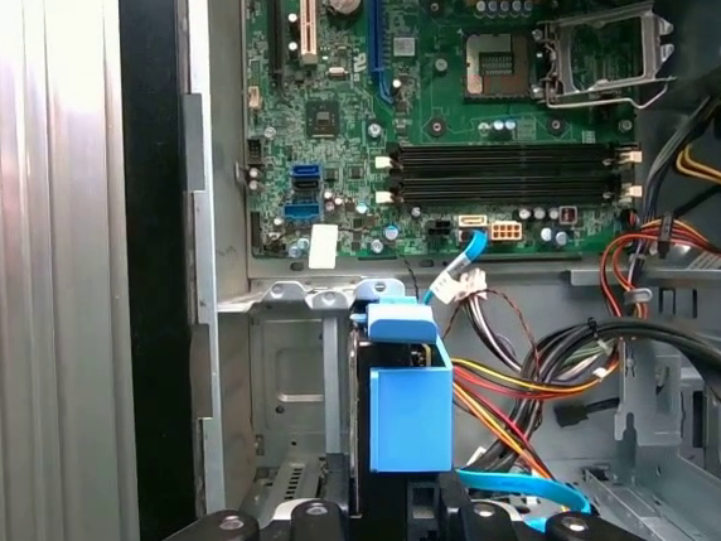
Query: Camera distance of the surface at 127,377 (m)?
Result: roughly 0.336 m
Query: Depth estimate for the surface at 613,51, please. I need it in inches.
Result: roughly 12.0 in
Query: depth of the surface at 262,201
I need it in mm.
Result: roughly 313 mm
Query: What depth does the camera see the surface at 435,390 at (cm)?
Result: roughly 12.4 cm
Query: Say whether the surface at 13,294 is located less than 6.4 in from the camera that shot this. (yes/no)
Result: no
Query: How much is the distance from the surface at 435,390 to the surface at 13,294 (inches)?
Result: roughly 13.0 in
